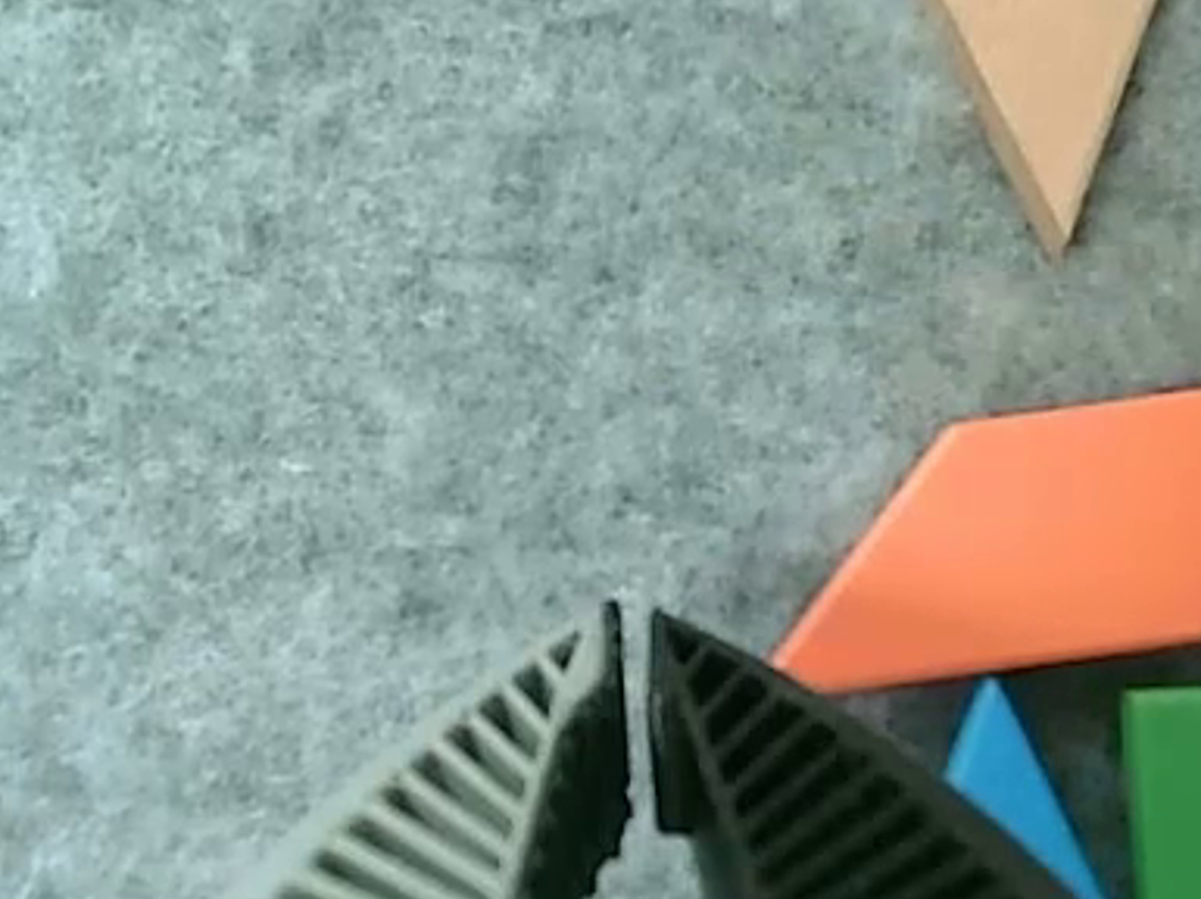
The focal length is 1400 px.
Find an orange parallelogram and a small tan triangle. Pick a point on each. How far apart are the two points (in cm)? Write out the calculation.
Orange parallelogram: pixel (1118, 529), depth ≈ 14.2 cm
Small tan triangle: pixel (1046, 7), depth ≈ 16.0 cm
Offset in the image plane ≈ 5.9 cm
Depth offset = 16.0 - 14.2 = 1.8 cm
Total distance = √(offset in the image plane² + depth offset²) = √(5.9² + 1.8²) = 6.2 cm
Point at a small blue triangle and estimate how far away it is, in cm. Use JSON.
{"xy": [993, 766], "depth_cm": 13.7}
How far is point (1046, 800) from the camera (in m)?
0.14
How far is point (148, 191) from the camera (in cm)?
16.4
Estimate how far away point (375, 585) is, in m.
0.15
